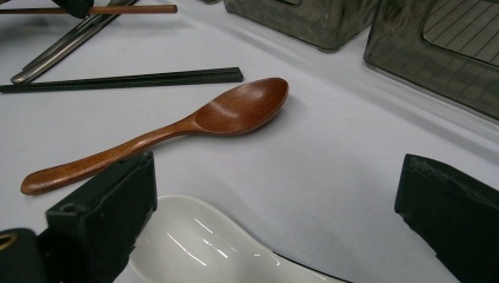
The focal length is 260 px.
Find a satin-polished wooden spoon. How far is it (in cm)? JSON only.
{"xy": [243, 109], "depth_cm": 16.8}
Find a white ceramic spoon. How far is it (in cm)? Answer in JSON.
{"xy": [194, 248], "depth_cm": 11.8}
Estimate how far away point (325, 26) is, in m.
0.203
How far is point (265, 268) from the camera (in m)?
0.109
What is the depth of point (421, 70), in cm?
16.8
